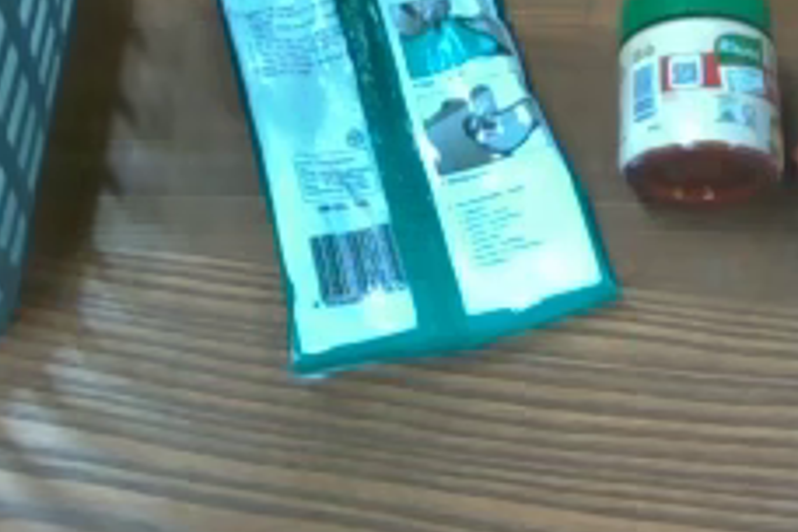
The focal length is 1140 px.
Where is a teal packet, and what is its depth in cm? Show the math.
Position in the image: (425, 197)
Edge pixels: (247, 100), (511, 45)
Apparent span = √((511 - 247)² + (100 - 45)²) = 270 px
Physical span ≈ 12.1 cm
Depth = focal length · physical span / apparent span = 1140 · 12.1 / 270 = 51.1 cm
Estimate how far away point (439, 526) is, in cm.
44.4
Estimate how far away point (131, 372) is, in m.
0.468
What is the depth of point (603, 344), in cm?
47.8
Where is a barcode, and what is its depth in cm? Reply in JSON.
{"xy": [355, 257], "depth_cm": 47.4}
